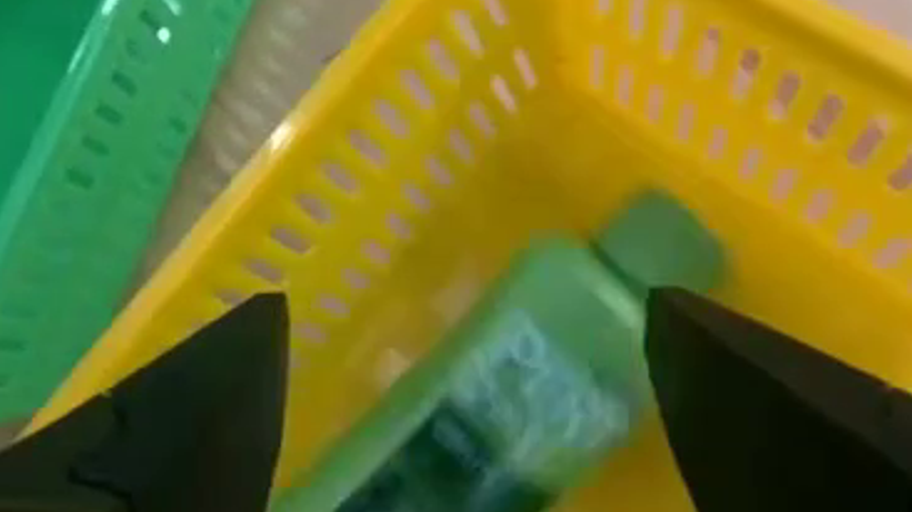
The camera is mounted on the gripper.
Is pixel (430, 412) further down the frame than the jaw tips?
yes
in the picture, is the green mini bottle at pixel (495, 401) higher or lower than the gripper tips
lower
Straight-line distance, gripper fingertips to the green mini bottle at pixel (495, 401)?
2.3 centimeters
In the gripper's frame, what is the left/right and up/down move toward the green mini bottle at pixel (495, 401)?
0.4 centimeters to the right and 2.1 centimeters down
